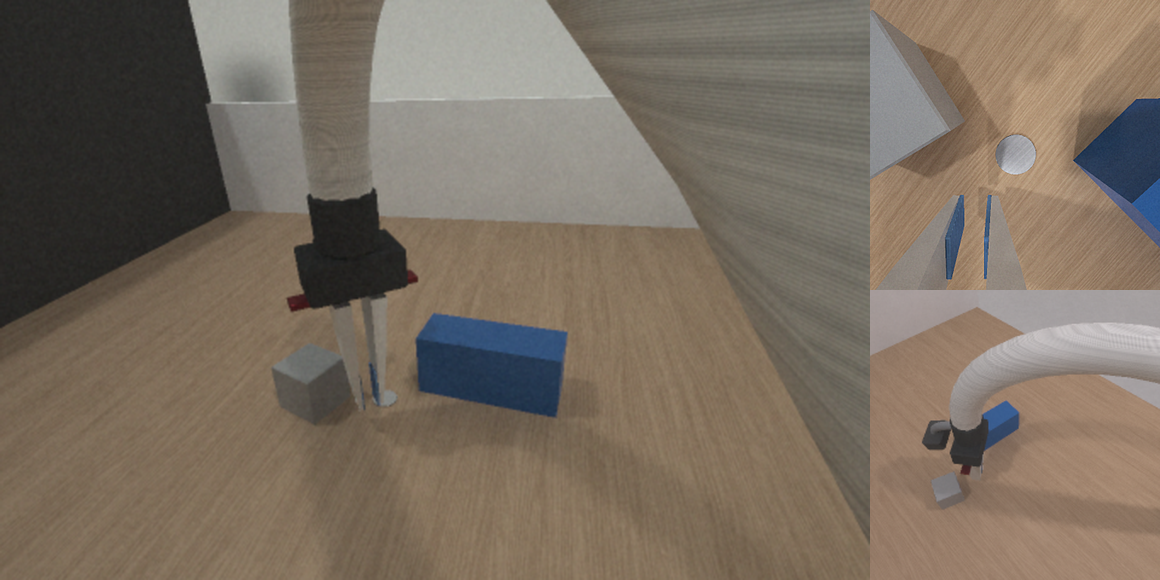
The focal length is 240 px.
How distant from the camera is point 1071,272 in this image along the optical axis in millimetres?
164

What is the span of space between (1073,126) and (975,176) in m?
0.067

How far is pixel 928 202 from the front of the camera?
0.147m

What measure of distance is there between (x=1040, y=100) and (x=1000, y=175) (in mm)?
52

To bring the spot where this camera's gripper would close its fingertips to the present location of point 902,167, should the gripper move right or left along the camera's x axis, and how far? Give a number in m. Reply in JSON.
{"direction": "left", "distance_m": 0.047}

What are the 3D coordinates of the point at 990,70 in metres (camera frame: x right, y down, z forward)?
(-0.014, -0.043, 0.137)

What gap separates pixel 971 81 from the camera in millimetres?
137

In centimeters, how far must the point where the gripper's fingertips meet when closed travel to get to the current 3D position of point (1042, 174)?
4.8

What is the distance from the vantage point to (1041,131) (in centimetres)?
14.5

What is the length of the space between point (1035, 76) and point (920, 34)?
0.222 ft

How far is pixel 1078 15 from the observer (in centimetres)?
13.6

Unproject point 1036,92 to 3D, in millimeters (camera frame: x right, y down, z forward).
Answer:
(12, -31, 141)

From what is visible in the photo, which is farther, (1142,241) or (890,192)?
(1142,241)

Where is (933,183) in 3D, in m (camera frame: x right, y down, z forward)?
(-0.050, 0.023, 0.145)

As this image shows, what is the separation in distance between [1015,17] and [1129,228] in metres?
0.149

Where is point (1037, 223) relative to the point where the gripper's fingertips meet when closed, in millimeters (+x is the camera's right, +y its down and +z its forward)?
(35, 16, 30)

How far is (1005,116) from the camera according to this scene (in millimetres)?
142

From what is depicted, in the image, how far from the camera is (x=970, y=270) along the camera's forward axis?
0.158 metres

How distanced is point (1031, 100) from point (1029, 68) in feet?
0.060

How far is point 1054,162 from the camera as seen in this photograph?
0.150 m

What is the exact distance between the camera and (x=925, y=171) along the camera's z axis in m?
0.144

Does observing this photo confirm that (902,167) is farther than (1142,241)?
No

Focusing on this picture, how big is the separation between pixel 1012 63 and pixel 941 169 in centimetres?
7.5
